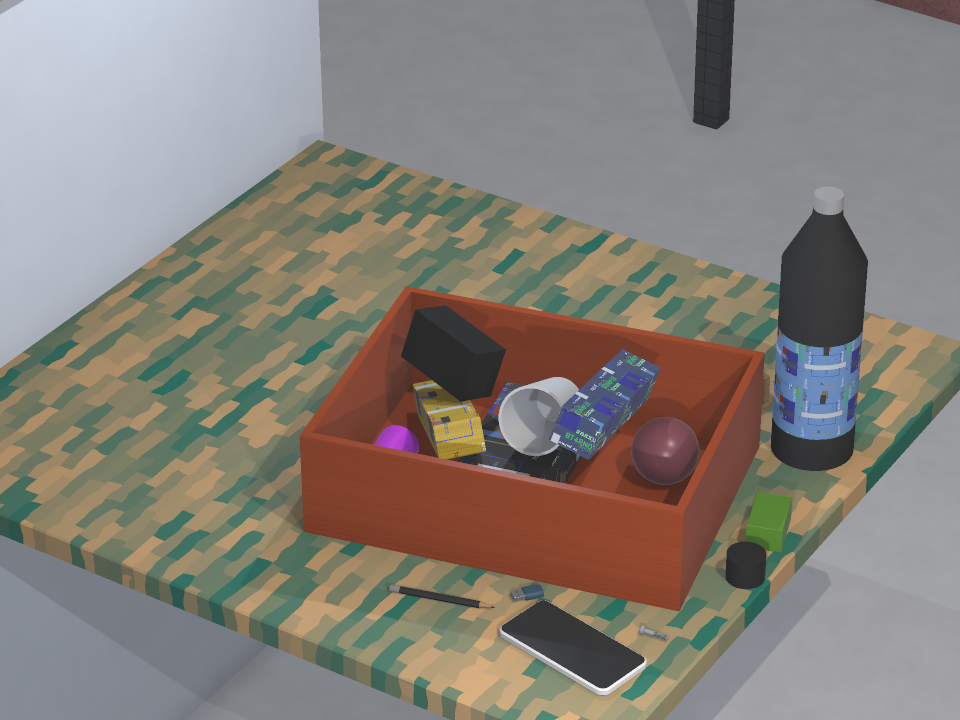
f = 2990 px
the box at (604, 404) depth (from camera): 2.98 m
the cylinder at (745, 565) range from camera: 2.96 m
measured distance the spot at (808, 374) to the box at (604, 404): 0.24 m
the spot at (504, 639) depth: 2.91 m
sensor-to-bottle at (819, 340) distance: 3.05 m
